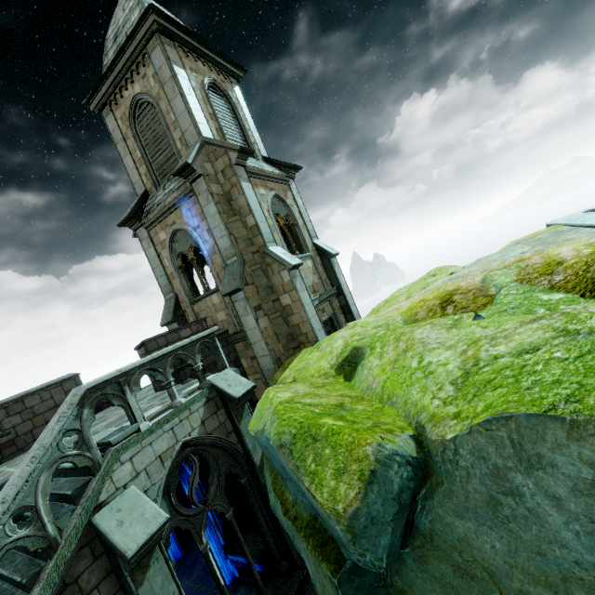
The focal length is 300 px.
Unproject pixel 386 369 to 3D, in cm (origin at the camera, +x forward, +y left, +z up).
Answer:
(490, -146, -119)

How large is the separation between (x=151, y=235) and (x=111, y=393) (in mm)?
9343

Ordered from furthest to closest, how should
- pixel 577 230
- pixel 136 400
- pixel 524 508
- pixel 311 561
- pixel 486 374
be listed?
pixel 577 230
pixel 136 400
pixel 311 561
pixel 486 374
pixel 524 508

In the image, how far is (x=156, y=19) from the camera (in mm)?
11367

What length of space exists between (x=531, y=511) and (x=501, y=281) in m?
4.25

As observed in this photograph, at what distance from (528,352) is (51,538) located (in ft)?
22.9

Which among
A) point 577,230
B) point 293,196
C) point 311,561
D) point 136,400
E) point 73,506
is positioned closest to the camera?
point 311,561

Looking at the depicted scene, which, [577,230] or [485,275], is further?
[577,230]

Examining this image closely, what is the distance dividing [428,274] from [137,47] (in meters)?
16.7

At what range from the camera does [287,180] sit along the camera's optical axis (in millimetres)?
14688

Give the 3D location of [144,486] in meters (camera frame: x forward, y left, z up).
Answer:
(5.64, 2.90, -3.58)

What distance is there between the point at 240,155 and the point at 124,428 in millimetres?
9750

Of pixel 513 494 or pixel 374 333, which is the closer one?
pixel 513 494

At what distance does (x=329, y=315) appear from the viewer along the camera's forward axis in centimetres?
1372

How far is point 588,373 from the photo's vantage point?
2.44 metres

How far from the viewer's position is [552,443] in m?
2.32

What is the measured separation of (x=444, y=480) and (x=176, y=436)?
547cm

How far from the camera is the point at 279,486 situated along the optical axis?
546 cm

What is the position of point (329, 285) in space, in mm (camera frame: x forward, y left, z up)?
(14930, -1610, 583)

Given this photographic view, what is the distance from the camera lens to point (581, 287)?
452cm

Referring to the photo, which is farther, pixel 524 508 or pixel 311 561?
pixel 311 561

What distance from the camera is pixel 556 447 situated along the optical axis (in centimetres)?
230

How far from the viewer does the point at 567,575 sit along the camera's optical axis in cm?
229
